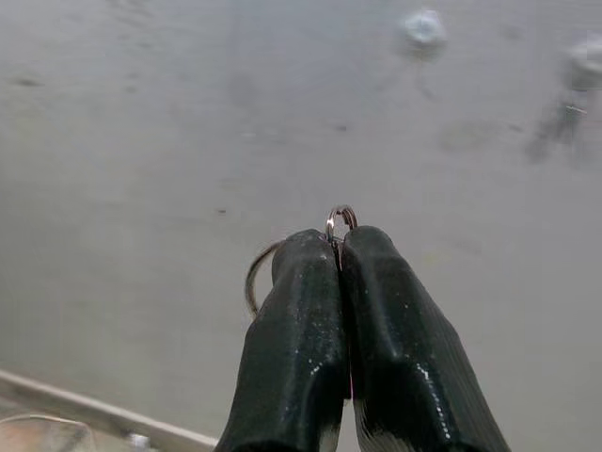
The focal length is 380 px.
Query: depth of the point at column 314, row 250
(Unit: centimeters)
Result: roughly 8.0 cm
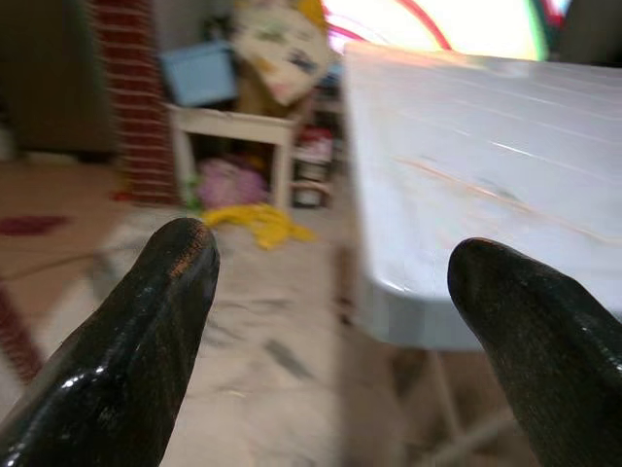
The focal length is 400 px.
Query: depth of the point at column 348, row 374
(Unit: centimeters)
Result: roughly 96.9 cm
